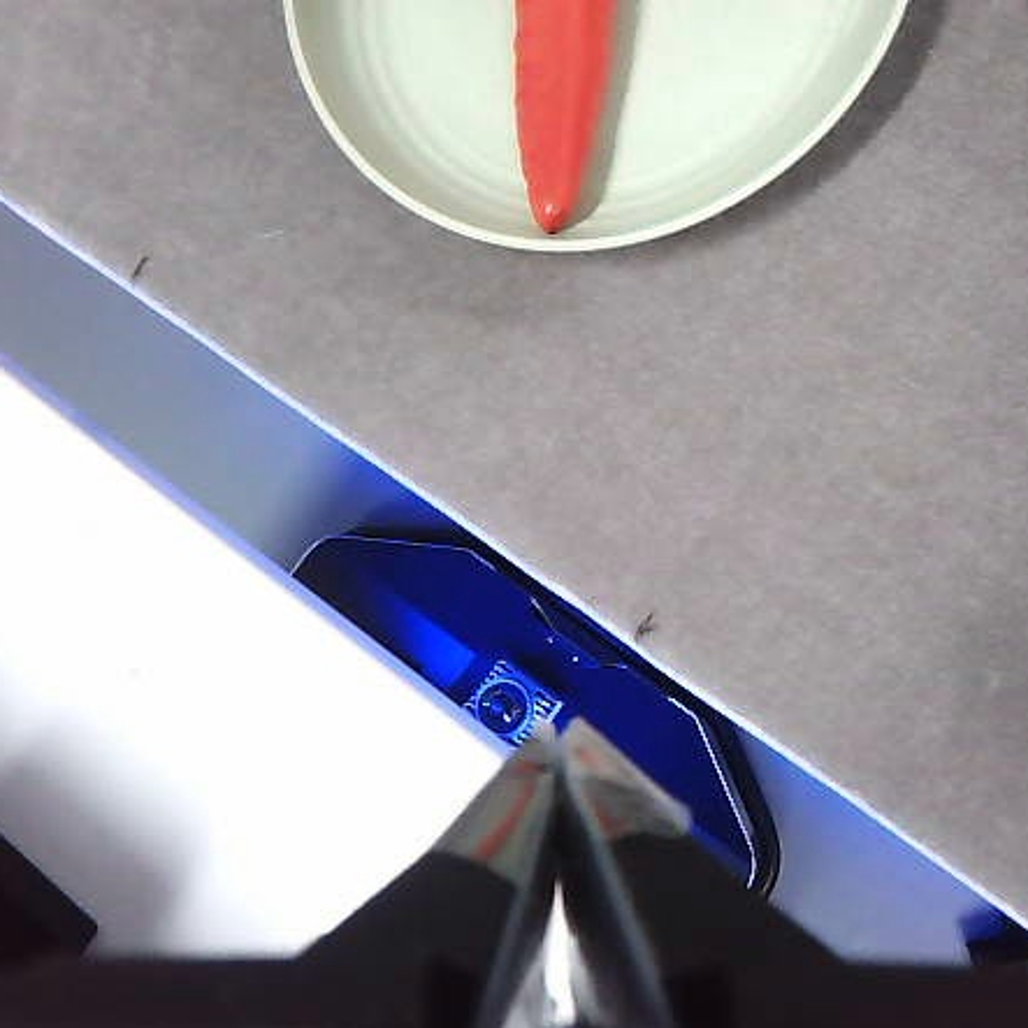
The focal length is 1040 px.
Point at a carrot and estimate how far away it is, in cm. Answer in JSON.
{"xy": [567, 35], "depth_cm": 32.9}
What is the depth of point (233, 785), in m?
0.351
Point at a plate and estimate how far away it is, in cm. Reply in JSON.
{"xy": [732, 87], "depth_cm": 33.3}
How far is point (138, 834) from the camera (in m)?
0.358
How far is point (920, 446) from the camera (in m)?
0.315
